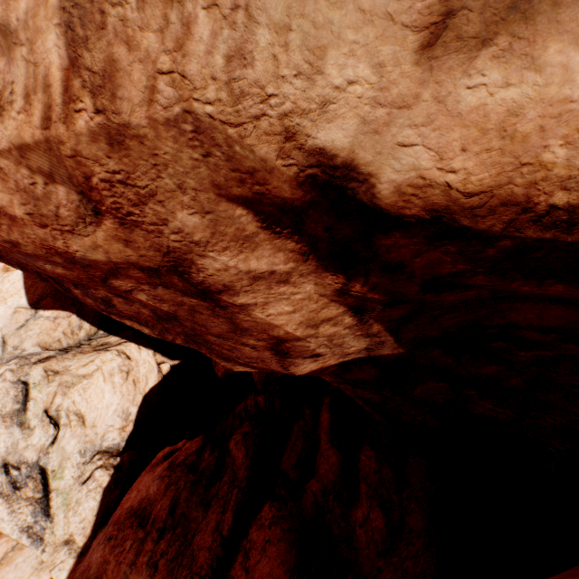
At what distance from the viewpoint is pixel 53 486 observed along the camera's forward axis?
9.20 m

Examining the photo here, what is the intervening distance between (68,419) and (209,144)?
12.3 meters

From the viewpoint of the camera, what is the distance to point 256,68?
5.08 ft

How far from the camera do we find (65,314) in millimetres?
11500

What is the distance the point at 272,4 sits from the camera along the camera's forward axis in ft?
4.74

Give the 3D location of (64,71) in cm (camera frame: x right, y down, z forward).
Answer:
(-131, -128, 169)

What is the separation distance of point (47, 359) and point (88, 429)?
291 cm

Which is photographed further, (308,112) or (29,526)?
(29,526)

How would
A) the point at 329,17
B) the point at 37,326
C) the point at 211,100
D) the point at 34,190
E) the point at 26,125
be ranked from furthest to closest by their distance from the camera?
the point at 37,326
the point at 34,190
the point at 26,125
the point at 211,100
the point at 329,17

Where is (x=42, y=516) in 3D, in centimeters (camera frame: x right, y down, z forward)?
(-722, 664, 848)

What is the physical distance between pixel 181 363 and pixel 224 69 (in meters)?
16.6

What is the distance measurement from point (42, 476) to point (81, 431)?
149 cm

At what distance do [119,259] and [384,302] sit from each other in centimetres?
265

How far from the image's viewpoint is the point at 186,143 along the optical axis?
1806 mm

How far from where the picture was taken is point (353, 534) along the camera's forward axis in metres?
6.48

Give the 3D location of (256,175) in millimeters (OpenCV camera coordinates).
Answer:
(-219, -752, 1918)

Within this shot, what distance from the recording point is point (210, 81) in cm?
158

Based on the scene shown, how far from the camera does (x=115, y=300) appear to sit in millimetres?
4141

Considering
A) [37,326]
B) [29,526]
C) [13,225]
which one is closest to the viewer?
[13,225]

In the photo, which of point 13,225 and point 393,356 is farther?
point 393,356

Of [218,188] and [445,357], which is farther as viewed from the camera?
[445,357]

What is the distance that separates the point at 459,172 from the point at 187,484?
9199 mm

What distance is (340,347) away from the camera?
13.6ft
